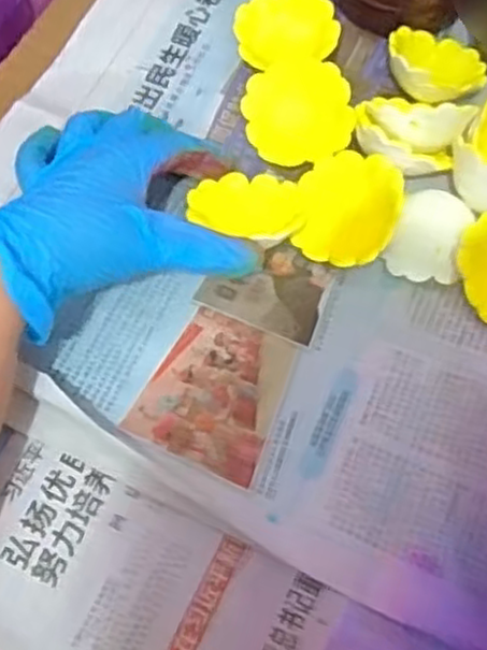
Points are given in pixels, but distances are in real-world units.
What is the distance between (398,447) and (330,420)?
33 mm

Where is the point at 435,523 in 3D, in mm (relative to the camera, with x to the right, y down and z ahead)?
(85, 88, 355)

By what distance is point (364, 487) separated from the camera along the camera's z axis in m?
0.36

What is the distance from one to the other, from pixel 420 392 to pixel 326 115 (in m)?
0.16

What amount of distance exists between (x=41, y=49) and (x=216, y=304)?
0.21 metres

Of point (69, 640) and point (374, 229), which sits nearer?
point (69, 640)

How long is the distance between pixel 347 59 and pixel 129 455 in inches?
10.63

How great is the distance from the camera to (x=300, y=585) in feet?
1.15

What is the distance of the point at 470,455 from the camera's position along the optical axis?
365 millimetres

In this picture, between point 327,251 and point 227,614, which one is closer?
point 227,614

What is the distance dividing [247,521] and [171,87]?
256 mm

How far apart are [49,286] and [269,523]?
0.468ft

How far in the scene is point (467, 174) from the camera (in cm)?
39.0

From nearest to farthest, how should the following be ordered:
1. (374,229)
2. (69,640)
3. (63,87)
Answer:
1. (69,640)
2. (374,229)
3. (63,87)

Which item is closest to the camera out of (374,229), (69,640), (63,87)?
(69,640)

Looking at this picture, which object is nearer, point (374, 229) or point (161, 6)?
point (374, 229)

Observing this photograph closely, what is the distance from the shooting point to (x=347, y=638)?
13.35 inches

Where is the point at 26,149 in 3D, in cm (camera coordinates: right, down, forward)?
(-11.4, -9.2, 40.6)

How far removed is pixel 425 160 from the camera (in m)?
0.40

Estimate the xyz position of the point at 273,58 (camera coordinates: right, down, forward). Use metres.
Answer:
(0.017, -0.148, 0.434)

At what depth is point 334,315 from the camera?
39.6 cm

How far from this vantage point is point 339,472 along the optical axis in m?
0.36

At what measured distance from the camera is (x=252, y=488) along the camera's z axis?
0.36 m
